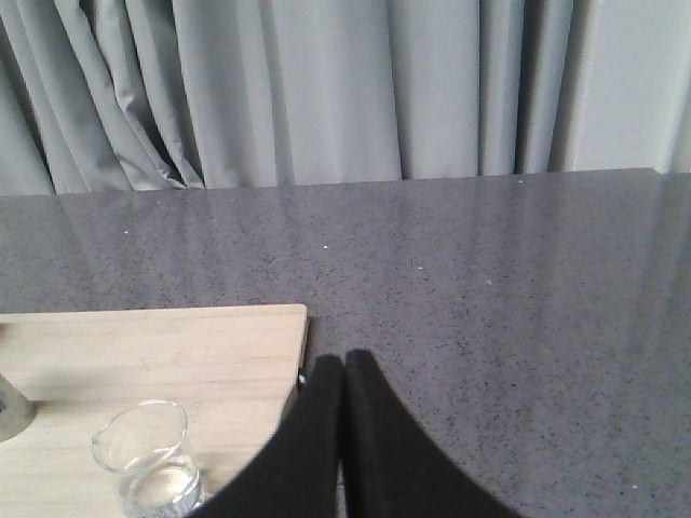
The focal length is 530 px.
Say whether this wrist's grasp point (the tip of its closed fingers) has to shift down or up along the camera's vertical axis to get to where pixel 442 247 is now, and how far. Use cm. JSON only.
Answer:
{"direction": "up", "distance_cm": 3.2}

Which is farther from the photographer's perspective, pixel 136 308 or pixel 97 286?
pixel 97 286

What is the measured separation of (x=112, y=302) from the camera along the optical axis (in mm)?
542

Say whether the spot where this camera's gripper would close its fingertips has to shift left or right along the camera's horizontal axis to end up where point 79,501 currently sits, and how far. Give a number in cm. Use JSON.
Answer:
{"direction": "left", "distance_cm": 16.5}

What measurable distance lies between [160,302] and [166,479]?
0.801 feet

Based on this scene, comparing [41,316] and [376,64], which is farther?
[376,64]

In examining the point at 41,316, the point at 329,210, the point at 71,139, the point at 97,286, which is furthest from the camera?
the point at 71,139

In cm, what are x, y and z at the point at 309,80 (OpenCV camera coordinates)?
(-5.6, -23.1, 73.1)

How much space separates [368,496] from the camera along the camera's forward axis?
68mm

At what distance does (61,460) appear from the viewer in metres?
0.353

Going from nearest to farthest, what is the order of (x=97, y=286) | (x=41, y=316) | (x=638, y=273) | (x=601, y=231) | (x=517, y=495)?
(x=517, y=495) < (x=41, y=316) < (x=638, y=273) < (x=97, y=286) < (x=601, y=231)

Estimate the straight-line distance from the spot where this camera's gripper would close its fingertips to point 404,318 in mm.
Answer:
378

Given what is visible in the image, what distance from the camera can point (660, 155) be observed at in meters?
0.714

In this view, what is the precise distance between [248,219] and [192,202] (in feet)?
0.367

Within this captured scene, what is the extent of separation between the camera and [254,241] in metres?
0.643

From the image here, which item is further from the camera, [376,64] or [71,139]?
[71,139]

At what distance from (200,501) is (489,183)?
570 millimetres

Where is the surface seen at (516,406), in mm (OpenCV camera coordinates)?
(123, 117, 391)

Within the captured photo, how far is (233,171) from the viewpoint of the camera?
792 mm

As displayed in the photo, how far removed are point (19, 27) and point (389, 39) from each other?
1.554 feet

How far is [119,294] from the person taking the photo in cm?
55.6

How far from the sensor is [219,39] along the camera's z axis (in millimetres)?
704

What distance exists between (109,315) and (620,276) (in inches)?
19.44

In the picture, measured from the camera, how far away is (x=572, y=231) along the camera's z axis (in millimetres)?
615

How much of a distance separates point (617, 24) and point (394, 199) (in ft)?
1.122

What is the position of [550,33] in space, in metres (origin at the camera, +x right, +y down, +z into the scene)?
(0.253, -0.270, 0.673)

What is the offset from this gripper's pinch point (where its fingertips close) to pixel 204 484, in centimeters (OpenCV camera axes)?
(-9.1, 11.6, 21.5)
